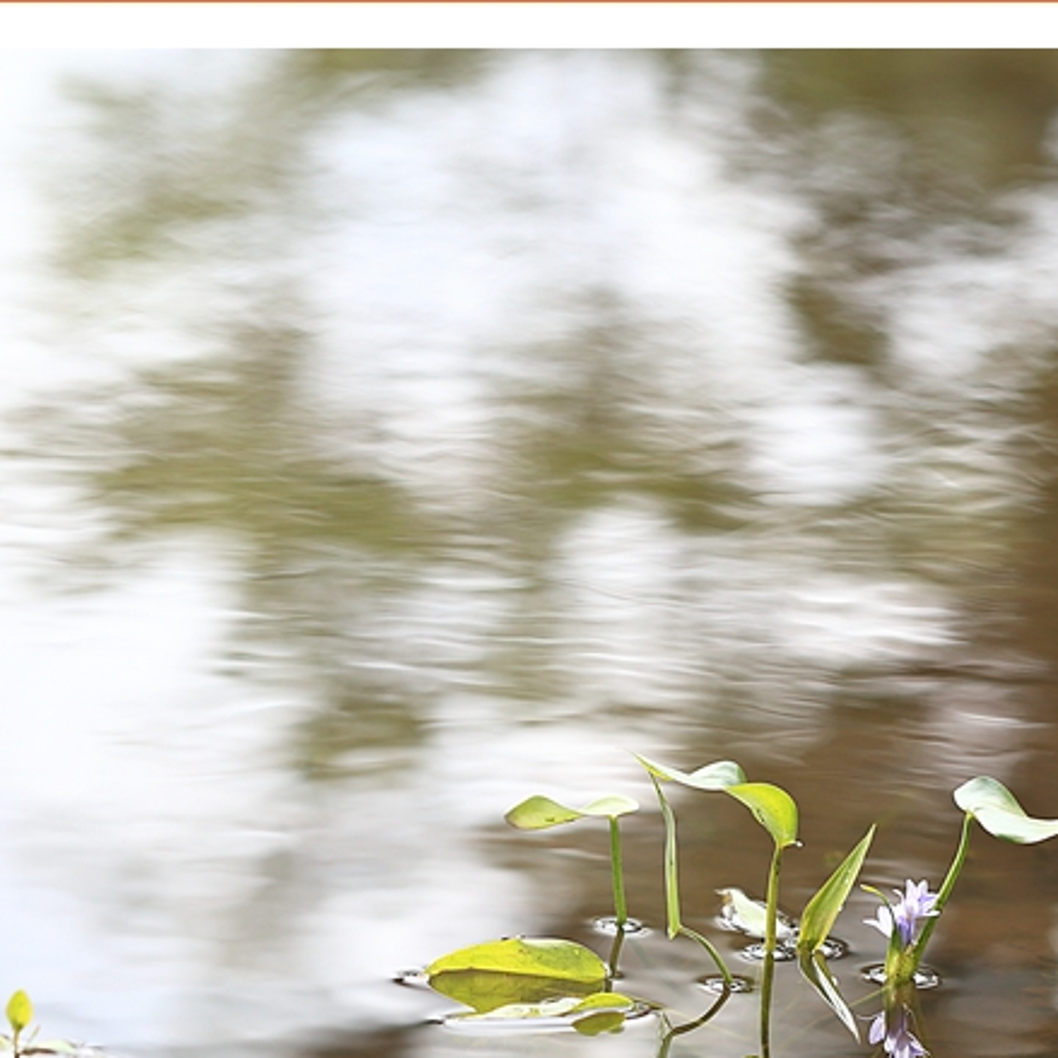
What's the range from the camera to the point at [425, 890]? 1.39 m
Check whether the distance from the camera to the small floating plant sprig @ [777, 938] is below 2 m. yep
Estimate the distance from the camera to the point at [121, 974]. 1.30 m
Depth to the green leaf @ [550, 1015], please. 1.26 m
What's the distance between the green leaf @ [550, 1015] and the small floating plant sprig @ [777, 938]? 0.14 m
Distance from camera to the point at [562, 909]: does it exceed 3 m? nope
